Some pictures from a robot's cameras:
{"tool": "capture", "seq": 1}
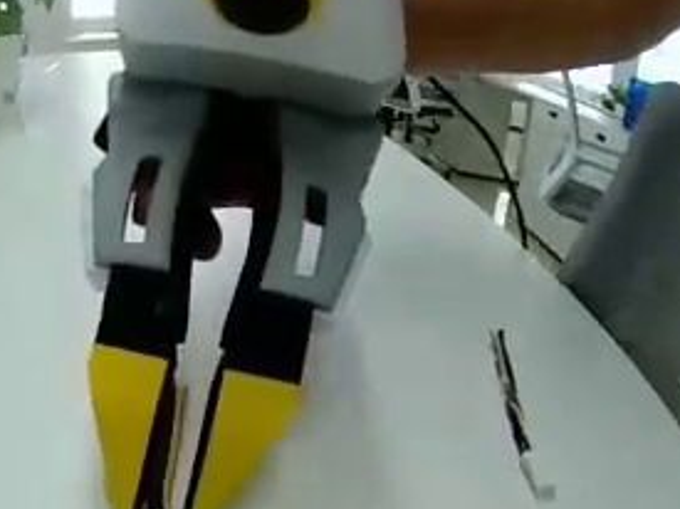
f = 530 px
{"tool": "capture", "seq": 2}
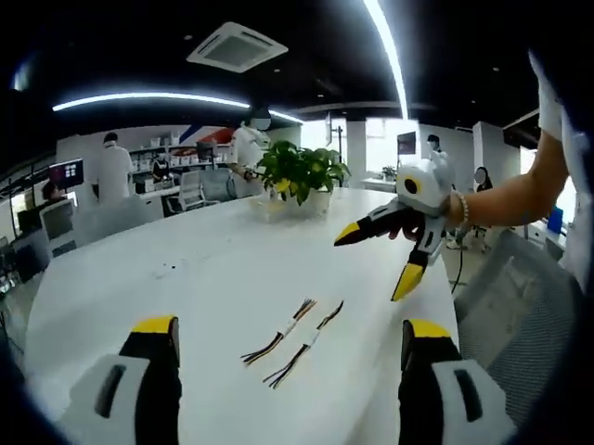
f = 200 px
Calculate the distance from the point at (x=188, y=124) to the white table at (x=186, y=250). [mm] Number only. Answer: 6048
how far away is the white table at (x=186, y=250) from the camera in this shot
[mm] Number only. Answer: 513
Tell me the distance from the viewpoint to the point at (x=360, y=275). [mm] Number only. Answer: 389
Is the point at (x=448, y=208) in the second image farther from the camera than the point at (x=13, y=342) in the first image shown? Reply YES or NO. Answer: YES
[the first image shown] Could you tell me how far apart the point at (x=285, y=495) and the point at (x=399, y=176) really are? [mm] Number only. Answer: 370
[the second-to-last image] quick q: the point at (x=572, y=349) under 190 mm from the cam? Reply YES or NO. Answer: NO
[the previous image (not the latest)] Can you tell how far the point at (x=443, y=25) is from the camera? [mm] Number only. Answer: 246
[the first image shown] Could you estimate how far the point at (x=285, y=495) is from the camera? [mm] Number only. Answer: 144
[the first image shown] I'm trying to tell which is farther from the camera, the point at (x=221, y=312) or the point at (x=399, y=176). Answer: point at (x=399, y=176)
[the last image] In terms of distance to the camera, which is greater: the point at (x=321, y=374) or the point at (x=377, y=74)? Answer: point at (x=377, y=74)
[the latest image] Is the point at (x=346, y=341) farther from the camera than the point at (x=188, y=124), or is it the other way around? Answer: point at (x=188, y=124)
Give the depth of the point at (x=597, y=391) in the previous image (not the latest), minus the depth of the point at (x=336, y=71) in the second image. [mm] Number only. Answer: -2498
